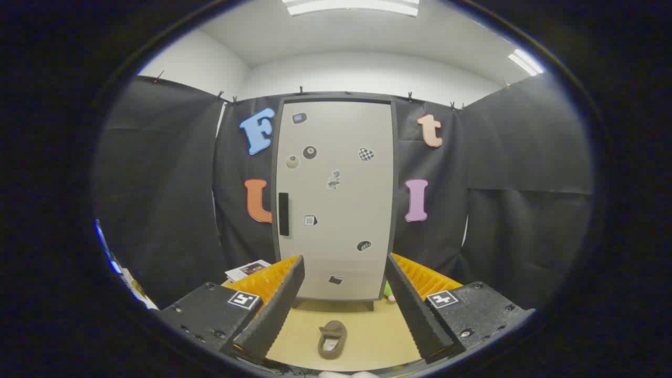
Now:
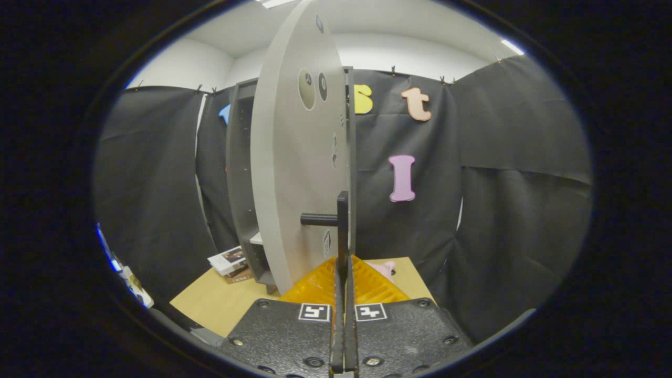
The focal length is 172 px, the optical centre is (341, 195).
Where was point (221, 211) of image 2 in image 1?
[235, 224]
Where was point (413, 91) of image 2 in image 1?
[427, 118]
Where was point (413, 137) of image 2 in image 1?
[427, 162]
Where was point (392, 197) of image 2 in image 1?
[407, 218]
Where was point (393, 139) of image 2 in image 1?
[409, 164]
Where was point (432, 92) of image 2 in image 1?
[443, 118]
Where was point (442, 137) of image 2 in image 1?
[451, 162]
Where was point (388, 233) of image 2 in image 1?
[402, 250]
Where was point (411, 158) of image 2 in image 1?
[425, 182]
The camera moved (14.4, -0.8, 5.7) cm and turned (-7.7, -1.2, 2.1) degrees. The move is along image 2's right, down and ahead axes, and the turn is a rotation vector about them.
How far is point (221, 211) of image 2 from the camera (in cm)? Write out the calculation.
In image 1: (235, 224)
Lens distortion: too large to triangulate
Depth by eye: about 98.8 cm
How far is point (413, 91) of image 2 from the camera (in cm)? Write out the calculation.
In image 1: (427, 118)
Lens distortion: too large to triangulate
Depth by eye: about 83.5 cm
